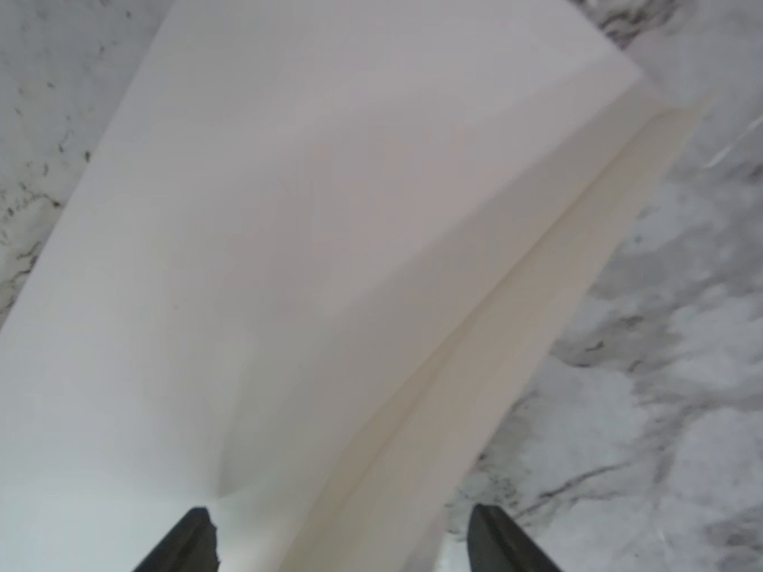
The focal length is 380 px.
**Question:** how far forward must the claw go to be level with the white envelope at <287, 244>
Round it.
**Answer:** 3 centimetres

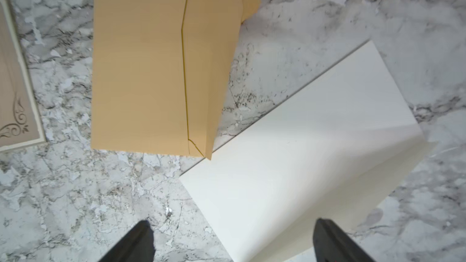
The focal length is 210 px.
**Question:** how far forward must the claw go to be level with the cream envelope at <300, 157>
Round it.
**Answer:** 10 centimetres

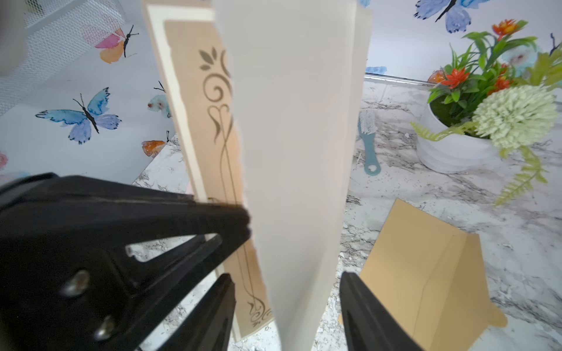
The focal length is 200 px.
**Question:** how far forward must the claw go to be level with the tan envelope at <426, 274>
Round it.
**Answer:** 14 centimetres

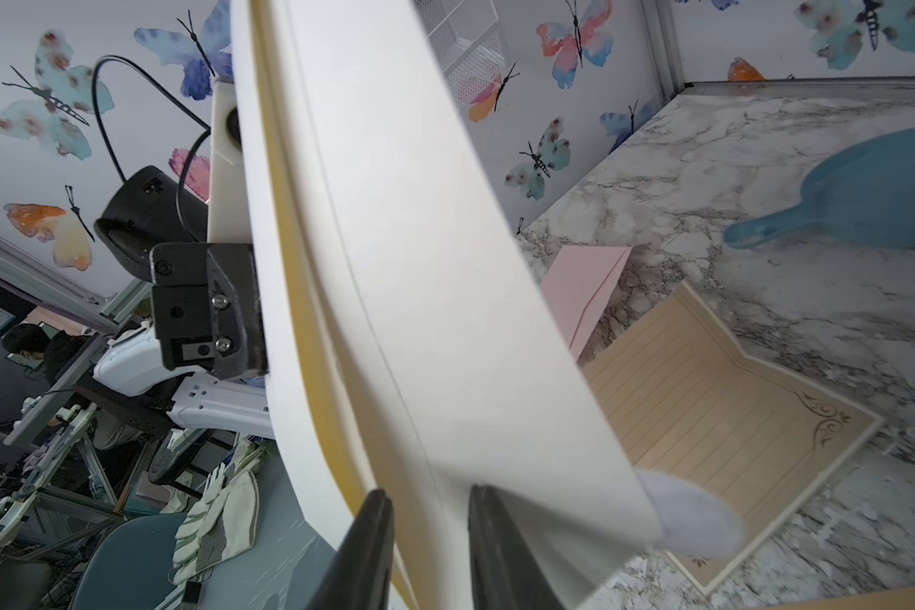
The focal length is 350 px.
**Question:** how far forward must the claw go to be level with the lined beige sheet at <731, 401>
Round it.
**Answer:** 20 centimetres

